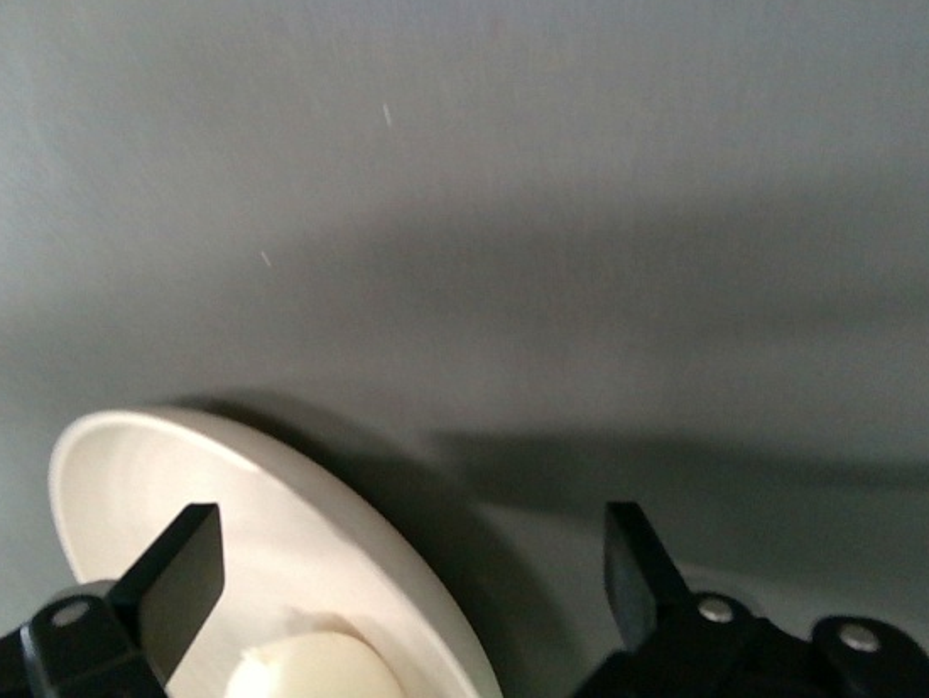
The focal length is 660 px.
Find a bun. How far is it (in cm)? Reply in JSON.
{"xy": [313, 673], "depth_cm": 20.4}
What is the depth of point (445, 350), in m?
0.162
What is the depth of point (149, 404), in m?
0.238
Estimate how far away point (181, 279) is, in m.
0.199
